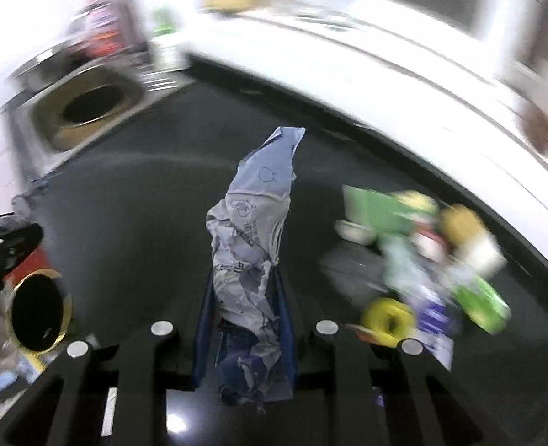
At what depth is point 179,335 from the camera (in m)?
0.080

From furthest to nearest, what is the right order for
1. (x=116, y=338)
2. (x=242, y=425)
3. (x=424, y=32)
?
(x=424, y=32) > (x=116, y=338) > (x=242, y=425)

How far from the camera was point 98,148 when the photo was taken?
45.6cm

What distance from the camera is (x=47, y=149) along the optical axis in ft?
1.486

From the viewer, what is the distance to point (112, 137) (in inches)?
18.61

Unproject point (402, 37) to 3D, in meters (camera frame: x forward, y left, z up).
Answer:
(0.361, -0.227, 0.304)

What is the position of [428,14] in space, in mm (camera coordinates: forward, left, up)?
(301, -256, 319)

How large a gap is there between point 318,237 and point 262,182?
260 millimetres

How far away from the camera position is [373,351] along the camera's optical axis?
0.078 meters

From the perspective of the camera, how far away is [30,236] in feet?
0.499

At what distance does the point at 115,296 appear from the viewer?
31.0 cm

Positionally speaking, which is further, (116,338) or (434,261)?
(434,261)

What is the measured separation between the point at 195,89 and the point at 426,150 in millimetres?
492

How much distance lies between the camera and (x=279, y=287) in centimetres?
10.7

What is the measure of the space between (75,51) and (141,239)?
89.7 centimetres

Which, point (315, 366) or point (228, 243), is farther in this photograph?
point (228, 243)

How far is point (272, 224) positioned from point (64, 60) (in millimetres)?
995

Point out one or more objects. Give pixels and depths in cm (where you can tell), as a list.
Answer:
- counter [152, 205]: 38.9 cm
- gold-rimmed bin [38, 314]
